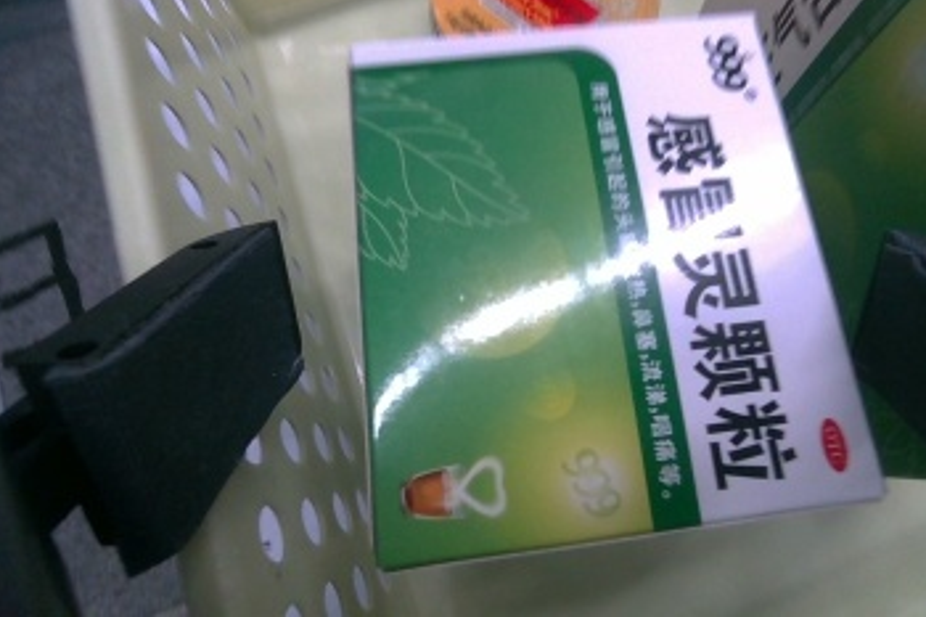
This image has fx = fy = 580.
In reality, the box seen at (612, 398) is 7 cm wide.
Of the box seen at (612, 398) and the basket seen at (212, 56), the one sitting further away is the basket.
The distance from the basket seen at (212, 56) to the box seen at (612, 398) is 13 cm.
